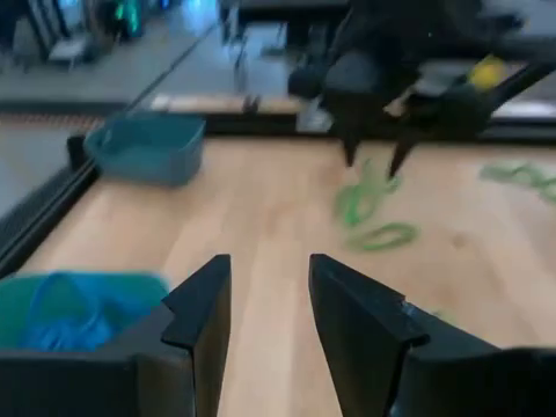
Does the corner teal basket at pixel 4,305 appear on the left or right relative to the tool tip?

left

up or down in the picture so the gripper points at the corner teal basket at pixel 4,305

down

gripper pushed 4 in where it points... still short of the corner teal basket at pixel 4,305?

yes

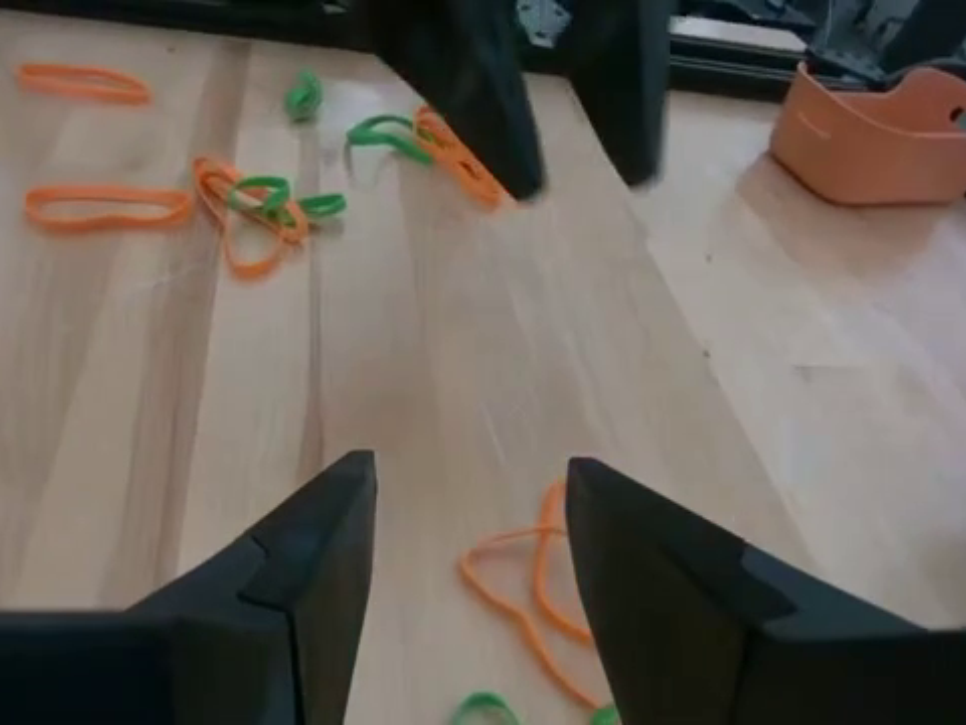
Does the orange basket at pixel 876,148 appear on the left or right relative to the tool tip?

right

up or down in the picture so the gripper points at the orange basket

up

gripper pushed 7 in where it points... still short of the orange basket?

yes

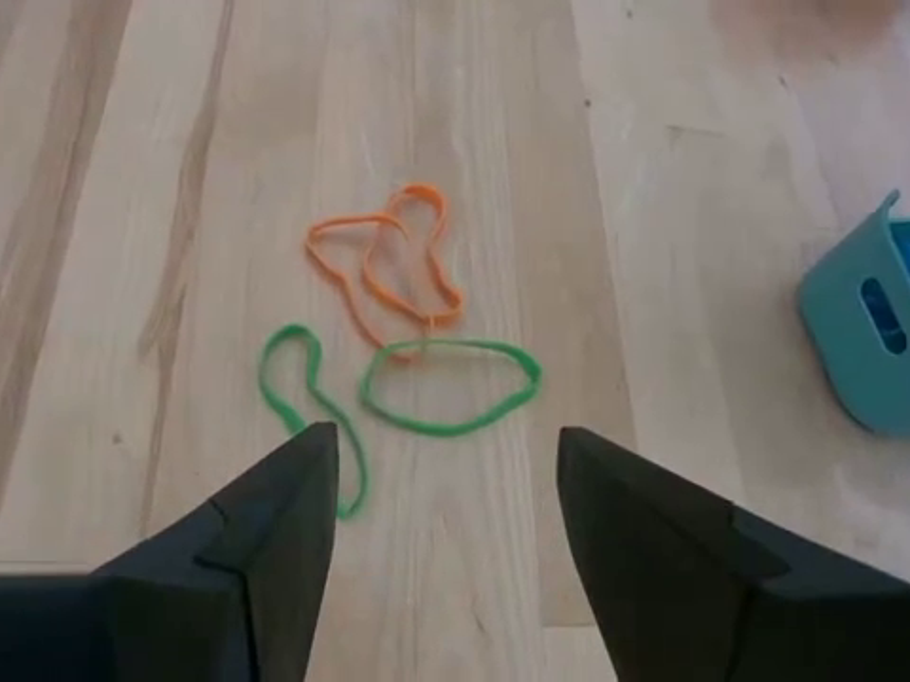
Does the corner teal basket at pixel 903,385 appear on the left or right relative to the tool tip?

right

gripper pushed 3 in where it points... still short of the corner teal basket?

yes

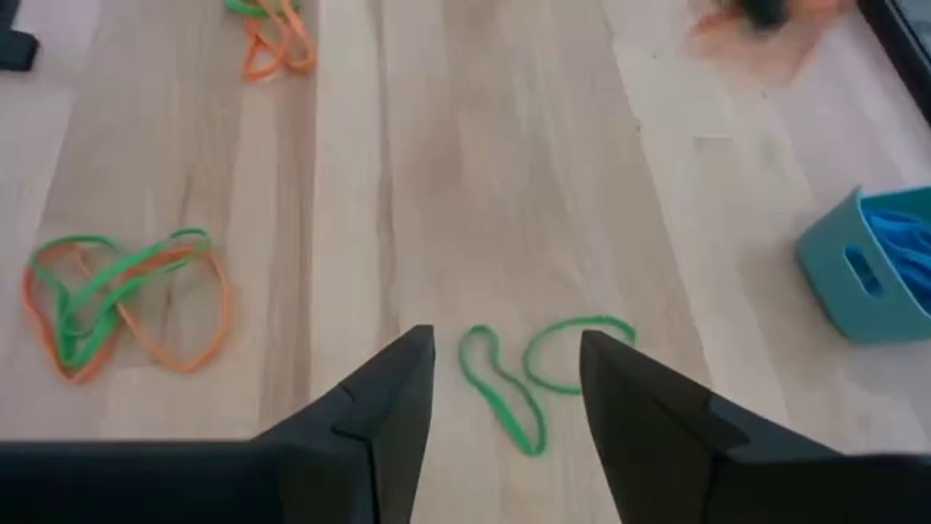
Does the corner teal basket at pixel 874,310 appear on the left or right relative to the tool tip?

right

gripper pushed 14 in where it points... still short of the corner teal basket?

no

